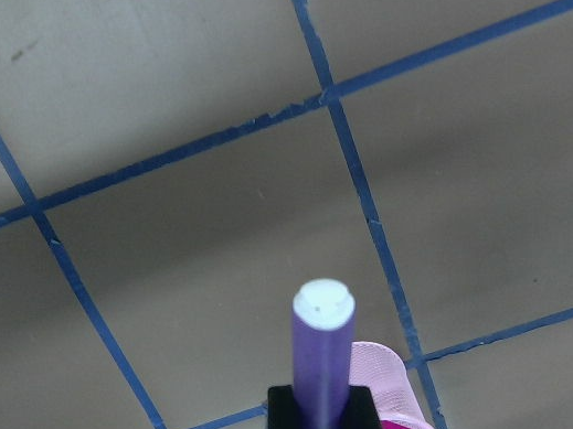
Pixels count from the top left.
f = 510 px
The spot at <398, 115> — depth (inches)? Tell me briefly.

The depth of the spot at <398, 115> is 14.8 inches.

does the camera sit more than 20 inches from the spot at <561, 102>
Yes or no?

No.

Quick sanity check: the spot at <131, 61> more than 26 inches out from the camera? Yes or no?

No.

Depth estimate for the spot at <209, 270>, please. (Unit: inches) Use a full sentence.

The distance between the lens and the spot at <209, 270> is 16.2 inches.

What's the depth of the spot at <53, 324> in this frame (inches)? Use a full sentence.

Relative to the camera, the spot at <53, 324> sits at a depth of 16.6 inches.

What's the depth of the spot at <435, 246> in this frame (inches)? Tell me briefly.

The scene depth at the spot at <435, 246> is 16.1 inches.

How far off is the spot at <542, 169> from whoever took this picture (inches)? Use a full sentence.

The distance between the camera and the spot at <542, 169> comes out to 15.4 inches.

